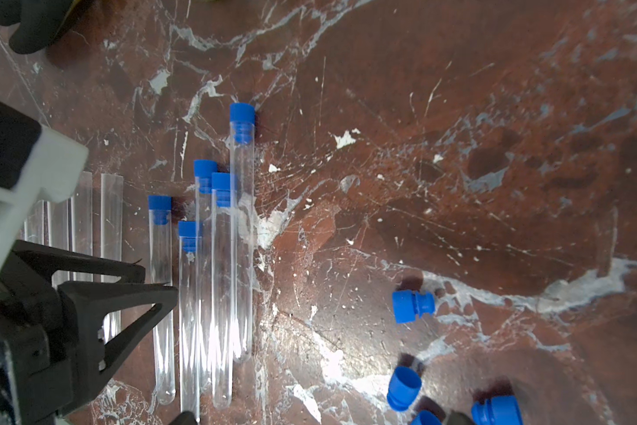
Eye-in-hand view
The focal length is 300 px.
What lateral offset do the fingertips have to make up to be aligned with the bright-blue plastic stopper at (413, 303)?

0.047 meters to the right

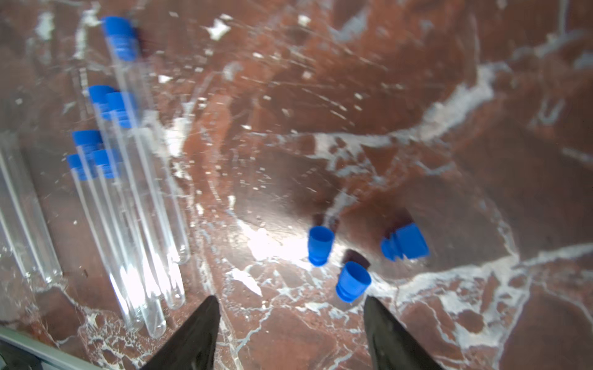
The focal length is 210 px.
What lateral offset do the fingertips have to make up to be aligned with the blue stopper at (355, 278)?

0.037 meters to the right

